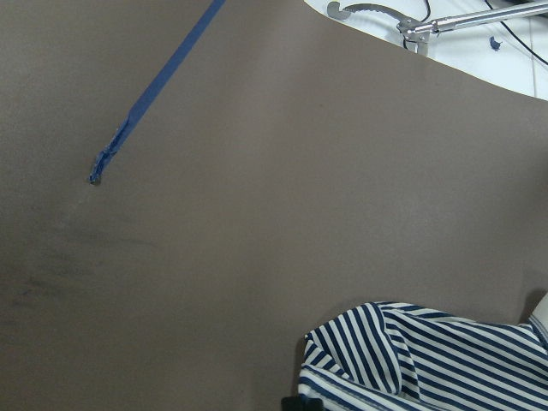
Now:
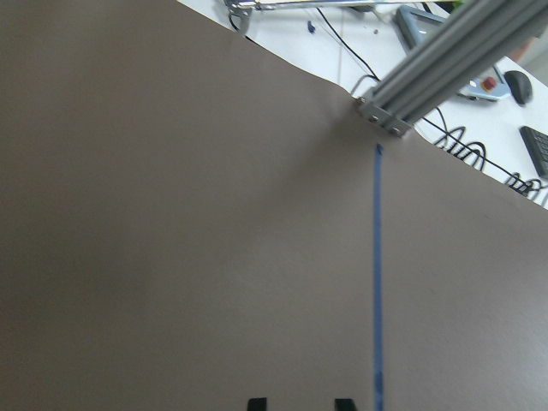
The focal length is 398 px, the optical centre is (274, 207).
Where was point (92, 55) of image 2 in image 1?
[292, 98]
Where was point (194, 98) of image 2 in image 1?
[395, 132]
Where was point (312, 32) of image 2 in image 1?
[496, 48]
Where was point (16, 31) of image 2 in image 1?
[225, 83]
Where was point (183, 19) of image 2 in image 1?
[374, 51]
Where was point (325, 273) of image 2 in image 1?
out of view
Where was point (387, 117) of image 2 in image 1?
out of view
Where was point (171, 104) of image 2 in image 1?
[372, 142]
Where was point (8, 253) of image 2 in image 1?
[229, 307]
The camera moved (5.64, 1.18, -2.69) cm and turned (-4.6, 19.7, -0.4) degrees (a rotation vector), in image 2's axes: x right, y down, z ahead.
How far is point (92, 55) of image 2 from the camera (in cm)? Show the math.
Same point in image 1: (292, 98)
Lens distortion: small
Without the rotation = (292, 98) rotated by (4.6, -19.7, 0.4) degrees = (151, 56)
Shift in x = 151 - 92 = 59 px
Pixels from centre = 151 - 274 = -123 px
Depth = (focal length * move right - pixels from centre * move ahead) / shift = (398 * 5.64 - (-123) * (-2.69)) / 59 = (2244.72 - 330.87) / 59 = 1913.85 / 59 = 32.4 cm
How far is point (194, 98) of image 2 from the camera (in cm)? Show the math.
Same point in image 1: (395, 132)
Lens distortion: small
Without the rotation = (395, 132) rotated by (4.6, -19.7, 0.4) degrees = (256, 102)
Shift in x = 256 - 194 = 62 px
Pixels from centre = 256 - 274 = -18 px
Depth = (focal length * move right - pixels from centre * move ahead) / shift = (398 * 5.64 - (-18) * (-2.69)) / 62 = (2244.72 - 48.42) / 62 = 2196.3 / 62 = 35.4 cm
